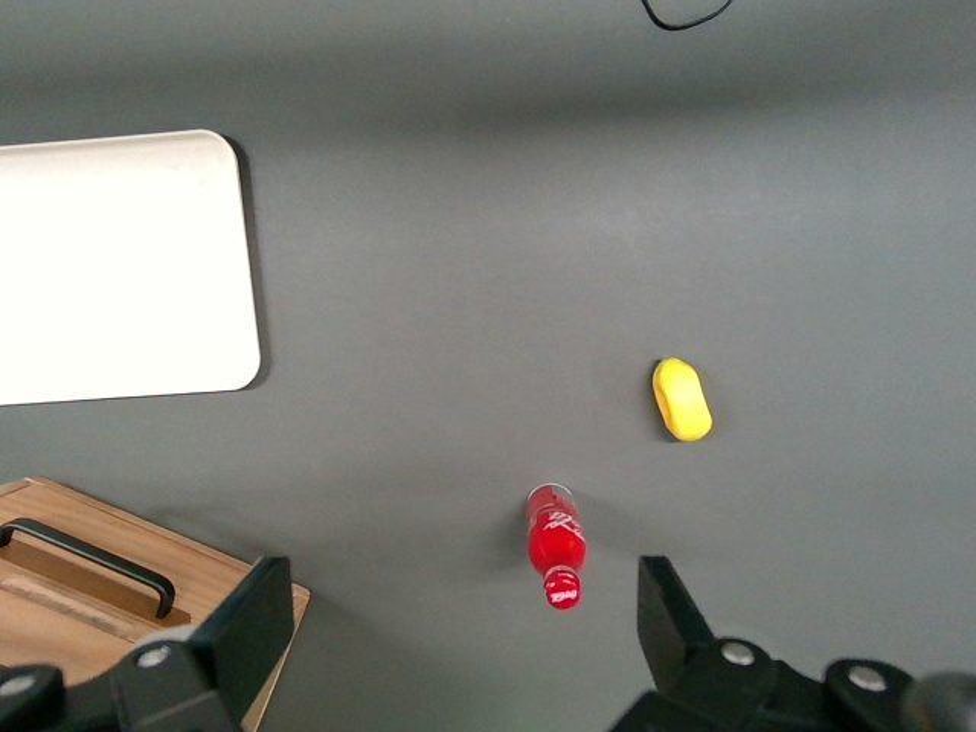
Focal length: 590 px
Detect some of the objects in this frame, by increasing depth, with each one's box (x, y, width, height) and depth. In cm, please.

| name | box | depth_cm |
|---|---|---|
| wooden box | [0, 477, 288, 255] | 46.3 |
| red soda bottle | [526, 483, 60, 127] | 49.4 |
| yellow computer mouse | [651, 357, 61, 84] | 57.7 |
| white tray | [0, 131, 261, 273] | 60.7 |

